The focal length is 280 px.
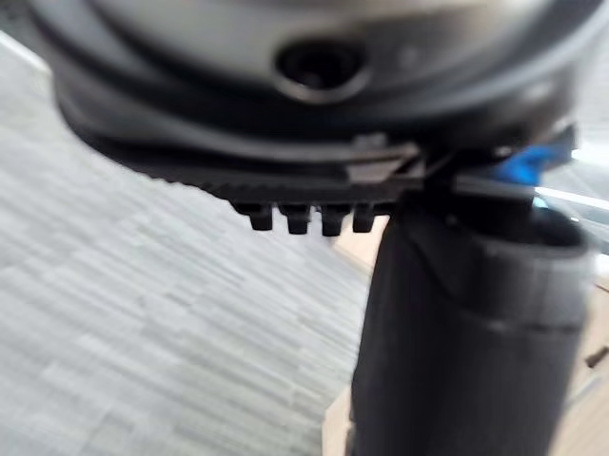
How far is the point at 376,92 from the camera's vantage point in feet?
0.146

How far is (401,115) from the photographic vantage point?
0.047 meters

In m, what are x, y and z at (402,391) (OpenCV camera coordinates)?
(0.019, 0.033, 0.064)

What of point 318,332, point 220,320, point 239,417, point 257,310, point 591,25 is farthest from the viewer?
point 318,332

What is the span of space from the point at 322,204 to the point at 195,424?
86.3 cm

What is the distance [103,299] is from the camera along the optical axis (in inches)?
33.27

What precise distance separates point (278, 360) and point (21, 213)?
98.1 centimetres

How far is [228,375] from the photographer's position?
90.5 cm

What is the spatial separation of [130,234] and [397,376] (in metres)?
1.321

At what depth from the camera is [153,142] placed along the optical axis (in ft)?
0.153

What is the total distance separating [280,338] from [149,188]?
1.057 meters

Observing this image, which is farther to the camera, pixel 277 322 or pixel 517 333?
pixel 277 322

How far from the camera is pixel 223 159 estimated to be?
5.1cm

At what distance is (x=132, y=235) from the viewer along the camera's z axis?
114.4 centimetres

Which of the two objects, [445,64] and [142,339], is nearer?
[445,64]

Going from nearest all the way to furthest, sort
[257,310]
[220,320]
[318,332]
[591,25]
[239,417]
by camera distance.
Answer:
[591,25]
[239,417]
[220,320]
[257,310]
[318,332]

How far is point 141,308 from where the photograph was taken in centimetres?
90.2

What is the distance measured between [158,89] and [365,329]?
0.088 metres

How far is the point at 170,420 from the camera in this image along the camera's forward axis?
70.3 cm

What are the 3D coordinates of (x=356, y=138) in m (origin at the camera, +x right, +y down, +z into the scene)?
(0.007, -0.019, 0.049)

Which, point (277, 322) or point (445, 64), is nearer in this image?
point (445, 64)

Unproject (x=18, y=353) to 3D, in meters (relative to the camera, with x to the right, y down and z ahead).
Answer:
(-0.652, 0.234, 0.610)

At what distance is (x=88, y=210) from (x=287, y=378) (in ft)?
3.280
